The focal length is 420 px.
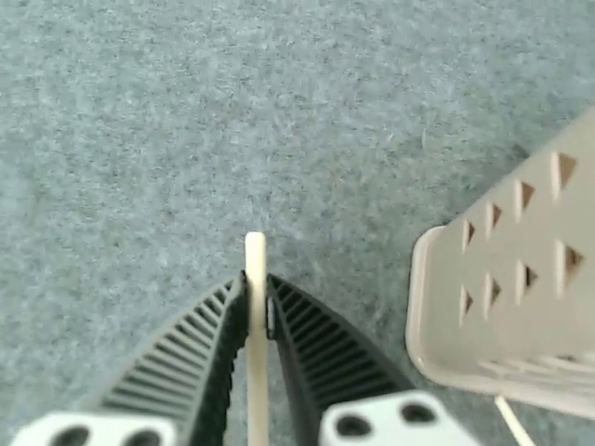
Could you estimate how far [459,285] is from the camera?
0.157 metres

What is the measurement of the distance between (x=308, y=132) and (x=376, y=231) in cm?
6.5

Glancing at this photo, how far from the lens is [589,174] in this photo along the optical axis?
100mm

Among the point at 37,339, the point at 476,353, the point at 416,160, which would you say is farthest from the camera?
the point at 416,160

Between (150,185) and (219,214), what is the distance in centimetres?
3.7

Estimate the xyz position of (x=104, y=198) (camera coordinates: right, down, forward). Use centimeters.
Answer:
(-9.1, -1.3, 19.9)

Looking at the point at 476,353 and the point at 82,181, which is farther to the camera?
the point at 82,181

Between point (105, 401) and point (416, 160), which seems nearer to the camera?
point (105, 401)

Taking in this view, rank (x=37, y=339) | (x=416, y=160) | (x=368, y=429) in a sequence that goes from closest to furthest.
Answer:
(x=368, y=429) < (x=37, y=339) < (x=416, y=160)

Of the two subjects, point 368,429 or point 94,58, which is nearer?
point 368,429

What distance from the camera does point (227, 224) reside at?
0.657 feet

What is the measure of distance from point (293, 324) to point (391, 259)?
0.354ft

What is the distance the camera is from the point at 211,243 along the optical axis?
0.643 ft

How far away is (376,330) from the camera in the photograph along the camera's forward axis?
18.7cm

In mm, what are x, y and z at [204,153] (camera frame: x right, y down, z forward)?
(-46, -36, 214)

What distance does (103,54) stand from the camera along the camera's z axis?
231mm

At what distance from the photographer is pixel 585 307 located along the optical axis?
94 millimetres

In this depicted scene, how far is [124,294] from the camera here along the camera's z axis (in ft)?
0.602

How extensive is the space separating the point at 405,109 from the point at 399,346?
5.09 inches

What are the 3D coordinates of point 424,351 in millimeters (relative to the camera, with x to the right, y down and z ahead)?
(56, 55, 182)

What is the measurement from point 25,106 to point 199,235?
115 millimetres

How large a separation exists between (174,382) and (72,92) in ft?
0.631

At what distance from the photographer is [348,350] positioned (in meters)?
0.094
